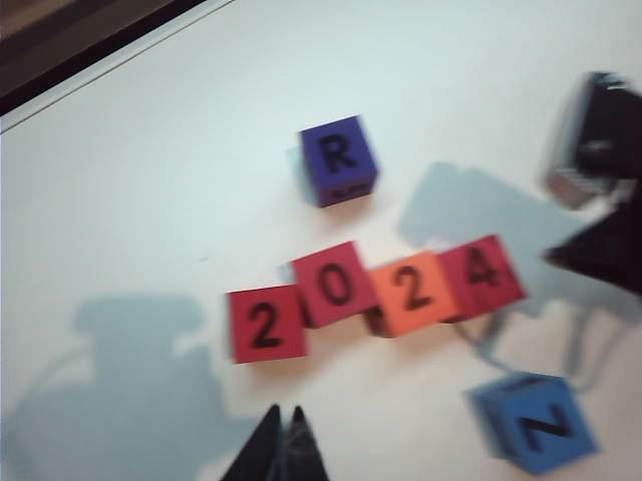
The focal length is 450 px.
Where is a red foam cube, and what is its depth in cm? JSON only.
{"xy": [477, 270], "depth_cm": 33.3}
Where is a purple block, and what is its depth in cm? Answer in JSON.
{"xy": [339, 162], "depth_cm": 35.0}
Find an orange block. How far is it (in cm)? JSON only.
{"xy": [415, 296], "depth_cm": 32.6}
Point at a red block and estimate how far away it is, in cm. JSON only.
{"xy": [266, 315], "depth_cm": 32.1}
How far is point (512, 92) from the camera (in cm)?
42.5
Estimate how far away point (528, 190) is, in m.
0.402
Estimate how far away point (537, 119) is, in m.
0.419
